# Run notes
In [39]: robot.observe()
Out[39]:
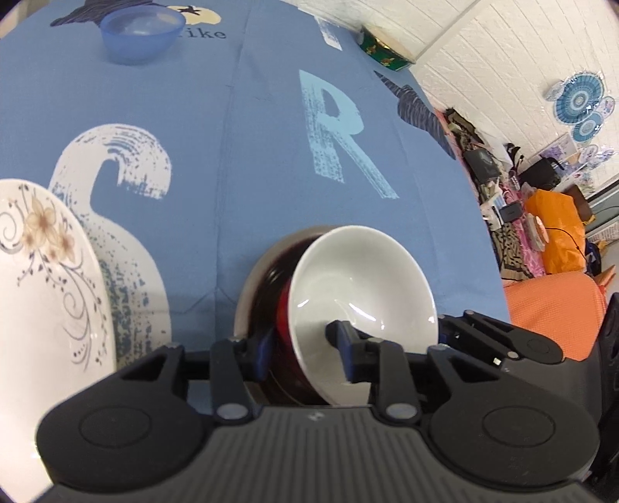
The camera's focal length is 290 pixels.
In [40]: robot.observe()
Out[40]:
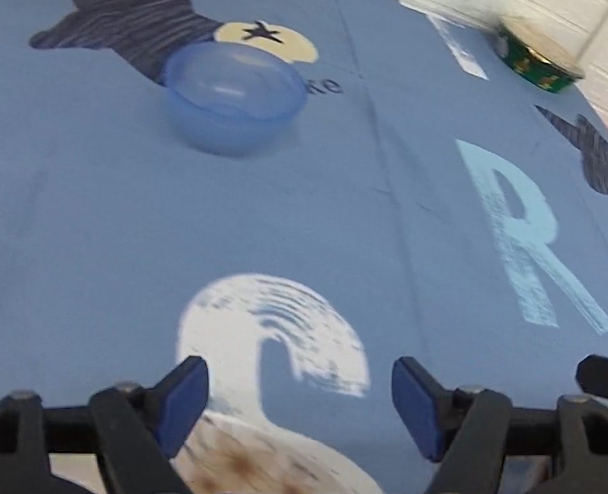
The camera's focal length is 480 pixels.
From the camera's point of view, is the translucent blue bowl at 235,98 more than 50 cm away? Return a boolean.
False
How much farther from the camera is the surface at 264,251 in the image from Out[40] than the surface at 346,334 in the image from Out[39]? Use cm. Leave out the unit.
16.8
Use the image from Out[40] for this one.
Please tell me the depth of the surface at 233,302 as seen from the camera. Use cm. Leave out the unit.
26.1
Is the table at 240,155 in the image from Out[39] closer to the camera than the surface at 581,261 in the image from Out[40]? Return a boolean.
True
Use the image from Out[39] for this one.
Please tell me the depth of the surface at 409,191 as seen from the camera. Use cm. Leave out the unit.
35.2
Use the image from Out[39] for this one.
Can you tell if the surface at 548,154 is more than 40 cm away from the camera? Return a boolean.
True
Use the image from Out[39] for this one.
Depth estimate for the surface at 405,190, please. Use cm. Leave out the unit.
34.8
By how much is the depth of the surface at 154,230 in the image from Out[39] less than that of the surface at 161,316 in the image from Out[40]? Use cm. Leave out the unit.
6.9
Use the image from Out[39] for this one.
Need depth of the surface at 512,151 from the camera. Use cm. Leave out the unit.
98.7
